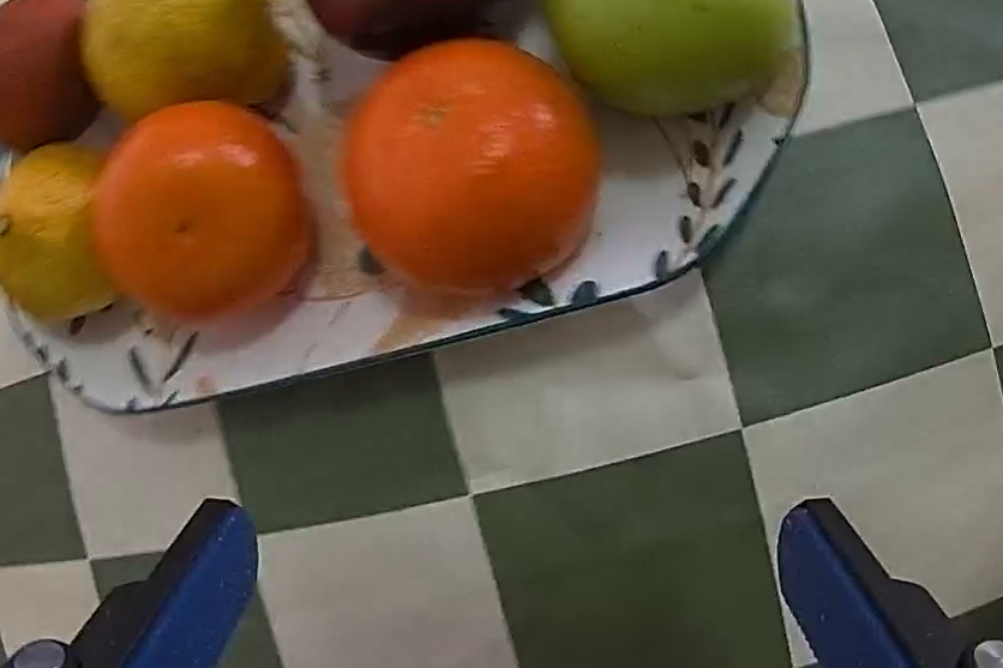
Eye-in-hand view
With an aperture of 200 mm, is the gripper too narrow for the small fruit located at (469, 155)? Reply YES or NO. NO.
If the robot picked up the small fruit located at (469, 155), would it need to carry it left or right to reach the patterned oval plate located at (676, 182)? right
